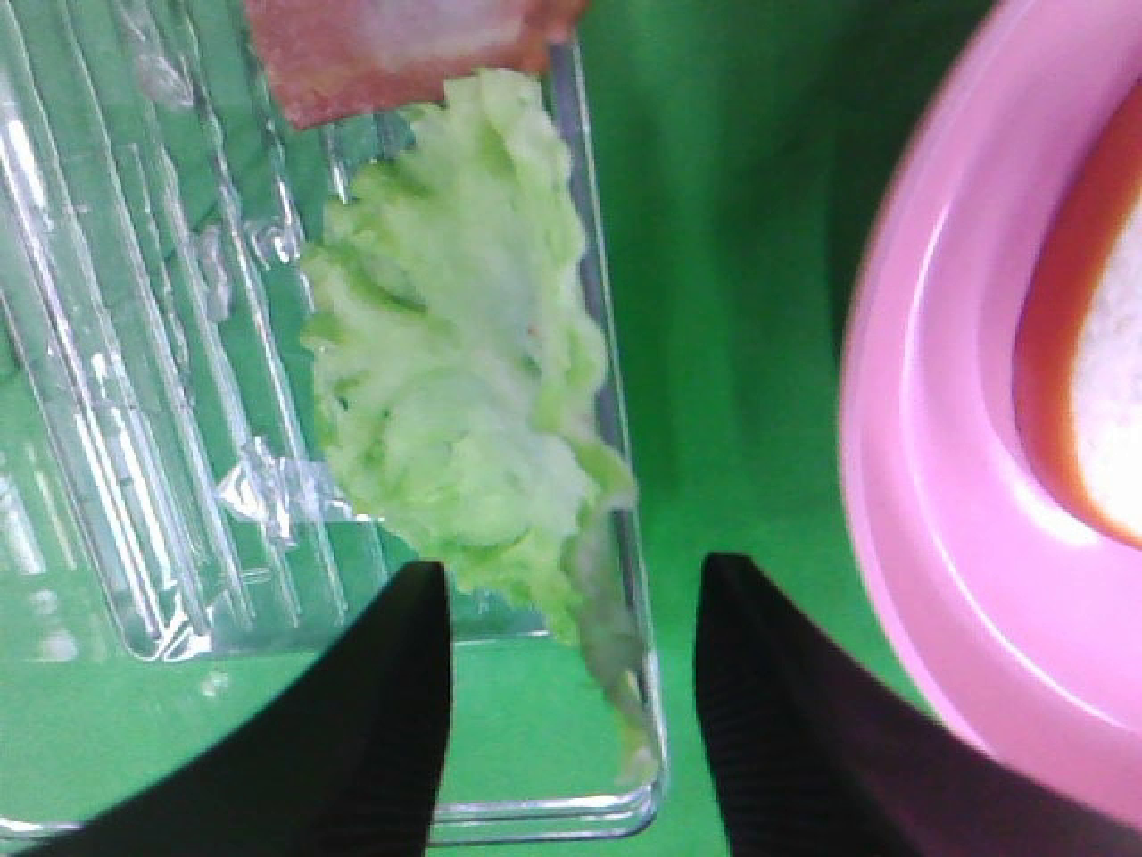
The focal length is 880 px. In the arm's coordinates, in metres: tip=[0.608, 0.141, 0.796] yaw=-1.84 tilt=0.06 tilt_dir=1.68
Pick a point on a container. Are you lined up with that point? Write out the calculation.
Container: pixel (181, 531)
Going straight down, the gripper lands at: (581, 427)
Offset right in the picture ≈ -0.087 m
Offset up in the picture ≈ -0.029 m
Picture right, in the arm's axes = (cos(yaw), sin(yaw)) = (cos(-1.84), sin(-1.84)) = (-0.266, -0.964)
Picture up, in the arm's axes = (-sin(yaw), cos(yaw)) = (0.964, -0.266)
Move = offset right · picture right + offset up · picture up = -0.087 · (-0.266, -0.964) + (-0.029) · (0.964, -0.266) = (-0.005, 0.092) m
Target = tip + move = (0.608, 0.141) + (-0.005, 0.092) = (0.603, 0.233) m
Distance to move = √((-0.005)² + 0.092²) = 0.092 m
Lined up (within 0.02 m)? 0.092 ≥ 0.02, so no
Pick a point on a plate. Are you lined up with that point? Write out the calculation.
Plate: pixel (1005, 602)
Going straight down, the gripper lands at: (581, 427)
Offset right in the picture ≈ 0.084 m
Offset up in the picture ≈ -0.027 m
Picture right, in the arm's axes = (cos(yaw), sin(yaw)) = (cos(-1.84), sin(-1.84)) = (-0.266, -0.964)
Picture up, in the arm's axes = (-sin(yaw), cos(yaw)) = (0.964, -0.266)
Move = offset right · picture right + offset up · picture up = 0.084 · (-0.266, -0.964) + (-0.027) · (0.964, -0.266) = (-0.048, -0.074) m
Target = tip + move = (0.608, 0.141) + (-0.048, -0.074) = (0.560, 0.067) m
Distance to move = √((-0.048)² + (-0.074)²) = 0.088 m
Lined up (within 0.02 m)? 0.088 ≥ 0.02, so no
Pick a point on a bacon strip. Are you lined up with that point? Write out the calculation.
Bacon strip: pixel (339, 58)
Going straight down, the gripper lands at: (581, 427)
Offset right in the picture ≈ -0.044 m
Offset up in the picture ≈ 0.070 m
Picture right, in the arm's axes = (cos(yaw), sin(yaw)) = (cos(-1.84), sin(-1.84)) = (-0.266, -0.964)
Picture up, in the arm's axes = (-sin(yaw), cos(yaw)) = (0.964, -0.266)
Move = offset right · picture right + offset up · picture up = -0.044 · (-0.266, -0.964) + 0.070 · (0.964, -0.266) = (0.079, 0.024) m
Target = tip + move = (0.608, 0.141) + (0.079, 0.024) = (0.687, 0.165) m
Distance to move = √(0.079² + 0.024²) = 0.083 m
Lined up (within 0.02 m)? 0.083 ≥ 0.02, so no
